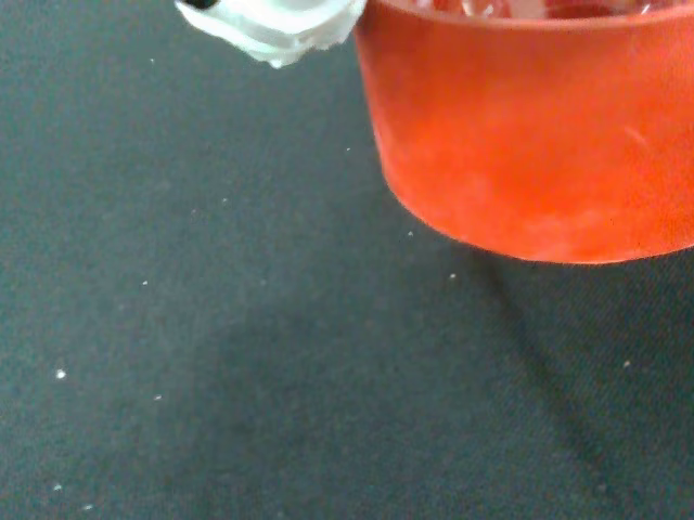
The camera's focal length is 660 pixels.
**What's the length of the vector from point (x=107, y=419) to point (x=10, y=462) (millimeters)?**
Approx. 19 millimeters.

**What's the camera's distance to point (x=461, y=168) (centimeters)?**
Approx. 12.1 centimeters.

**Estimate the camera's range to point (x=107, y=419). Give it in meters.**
Approx. 0.125 meters.

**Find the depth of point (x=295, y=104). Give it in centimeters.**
Approx. 18.6 centimeters.

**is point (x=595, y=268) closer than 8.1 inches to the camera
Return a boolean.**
True

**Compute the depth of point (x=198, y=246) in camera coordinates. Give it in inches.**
Approx. 6.0 inches.

